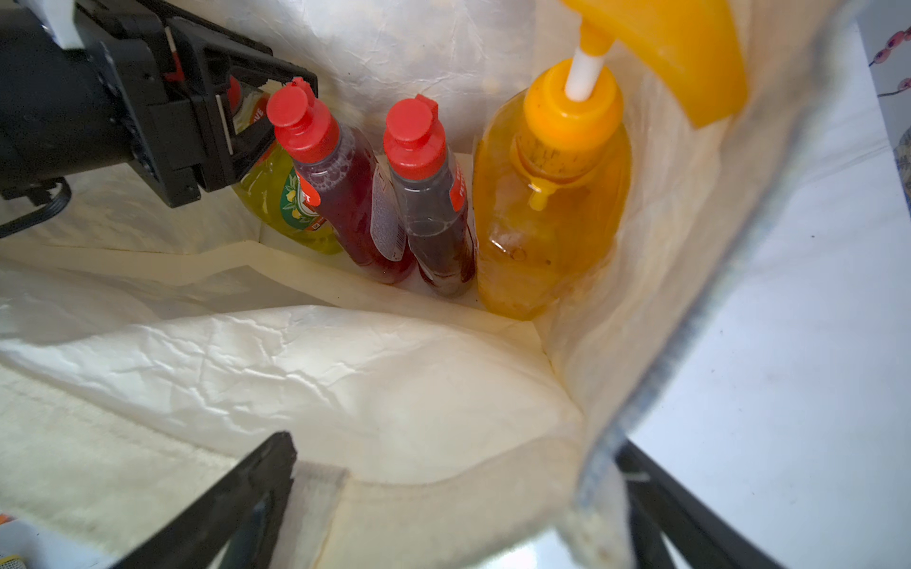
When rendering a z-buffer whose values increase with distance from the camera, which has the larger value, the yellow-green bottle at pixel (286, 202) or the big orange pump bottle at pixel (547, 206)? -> the yellow-green bottle
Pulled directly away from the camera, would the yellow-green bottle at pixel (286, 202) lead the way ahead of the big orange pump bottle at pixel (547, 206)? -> yes
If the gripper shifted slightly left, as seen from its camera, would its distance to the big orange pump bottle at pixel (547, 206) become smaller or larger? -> larger
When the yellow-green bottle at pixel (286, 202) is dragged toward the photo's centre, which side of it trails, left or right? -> left
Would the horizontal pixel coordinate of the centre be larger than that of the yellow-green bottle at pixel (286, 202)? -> yes
